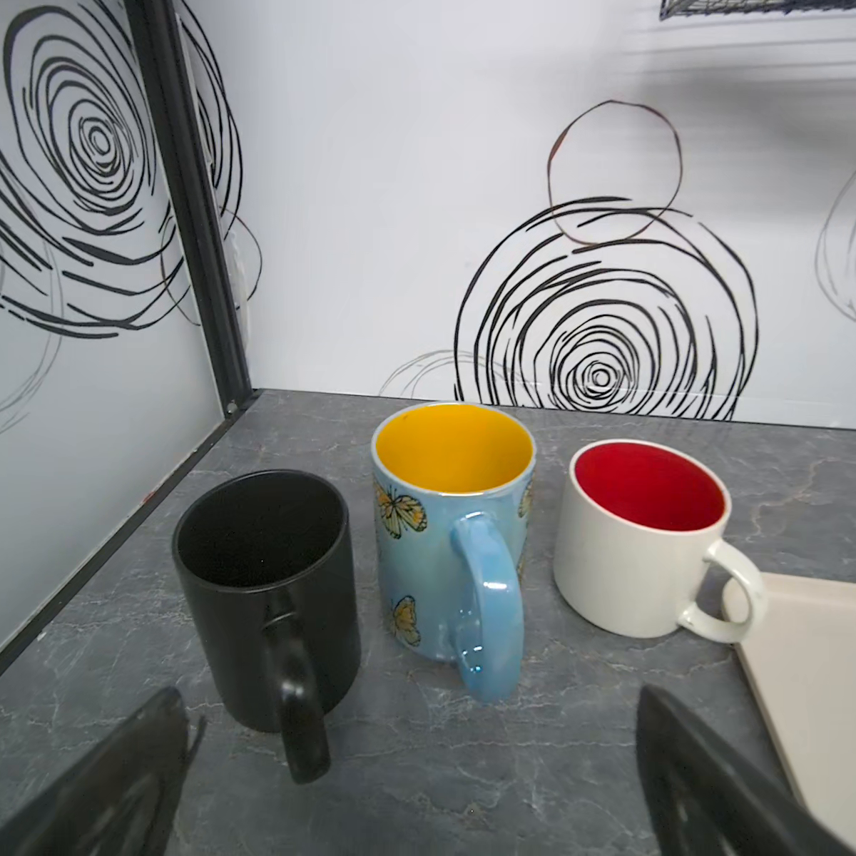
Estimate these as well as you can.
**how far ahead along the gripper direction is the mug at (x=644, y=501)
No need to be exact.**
8 inches

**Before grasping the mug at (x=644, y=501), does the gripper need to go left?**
no

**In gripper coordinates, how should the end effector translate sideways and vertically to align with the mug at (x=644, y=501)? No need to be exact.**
right by 6 inches, then down by 3 inches

